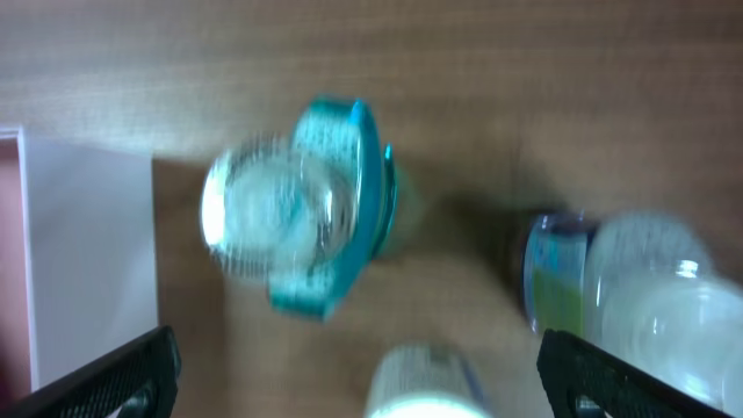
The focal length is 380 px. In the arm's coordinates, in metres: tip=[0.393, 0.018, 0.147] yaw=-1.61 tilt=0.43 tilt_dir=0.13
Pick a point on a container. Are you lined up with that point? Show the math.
Container: pixel (424, 384)
Spot straight below the gripper: (387, 259)
Error right in the image ≈ 0.020 m
Error up in the image ≈ -0.056 m
Image right, in the arm's axes = (cos(yaw), sin(yaw)) = (cos(-1.61), sin(-1.61)) = (-0.039, -0.999)
Image up, in the arm's axes = (-sin(yaw), cos(yaw)) = (0.999, -0.039)
Move = error right × image right + error up × image up = 0.020 × (-0.039, -0.999) + (-0.056) × (0.999, -0.039) = (-0.057, -0.018) m
New position = tip + move = (0.393, 0.018) + (-0.057, -0.018) = (0.336, 0.000) m
Length of the move = √((-0.057)² + (-0.018)²) = 0.060 m
Lined up (within 0.02 m)? 0.060 ≥ 0.02, so no
